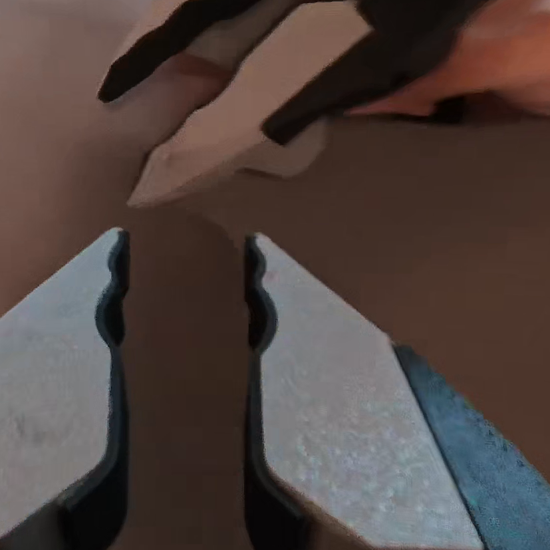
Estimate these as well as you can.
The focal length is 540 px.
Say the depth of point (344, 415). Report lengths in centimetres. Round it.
Around 8 cm.

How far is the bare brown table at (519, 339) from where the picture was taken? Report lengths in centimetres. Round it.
It's 22 cm away.

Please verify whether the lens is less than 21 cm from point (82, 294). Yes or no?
yes

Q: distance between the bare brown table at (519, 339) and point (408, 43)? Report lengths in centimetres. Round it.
Best guess: 12 cm.

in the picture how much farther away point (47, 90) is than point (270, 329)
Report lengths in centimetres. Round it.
15 cm farther.

